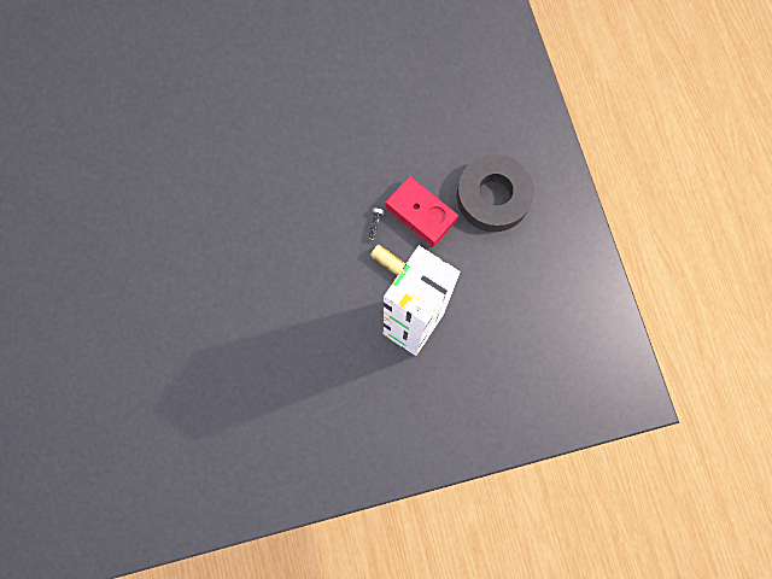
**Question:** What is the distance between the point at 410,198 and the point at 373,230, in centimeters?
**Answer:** about 4.6 cm

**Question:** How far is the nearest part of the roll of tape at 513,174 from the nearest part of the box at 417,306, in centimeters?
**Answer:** about 8.9 cm

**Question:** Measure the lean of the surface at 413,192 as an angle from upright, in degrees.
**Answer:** about 90 deg

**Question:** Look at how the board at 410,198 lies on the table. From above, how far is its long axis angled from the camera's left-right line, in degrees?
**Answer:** about 41 deg

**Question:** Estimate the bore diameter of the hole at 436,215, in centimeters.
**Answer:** about 1.8 cm

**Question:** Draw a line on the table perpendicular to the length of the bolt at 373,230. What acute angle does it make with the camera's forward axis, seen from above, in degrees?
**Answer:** about 77 deg

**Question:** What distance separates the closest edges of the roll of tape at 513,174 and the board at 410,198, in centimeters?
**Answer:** about 0.8 cm

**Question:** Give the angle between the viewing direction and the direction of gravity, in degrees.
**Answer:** about 14 deg

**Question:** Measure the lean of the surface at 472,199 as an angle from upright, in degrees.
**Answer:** about 90 deg

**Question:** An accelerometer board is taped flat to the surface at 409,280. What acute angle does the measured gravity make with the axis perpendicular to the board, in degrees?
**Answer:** about 0 deg

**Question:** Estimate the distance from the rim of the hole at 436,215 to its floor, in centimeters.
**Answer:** about 0.3 cm

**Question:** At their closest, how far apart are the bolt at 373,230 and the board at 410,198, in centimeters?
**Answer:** about 0.5 cm

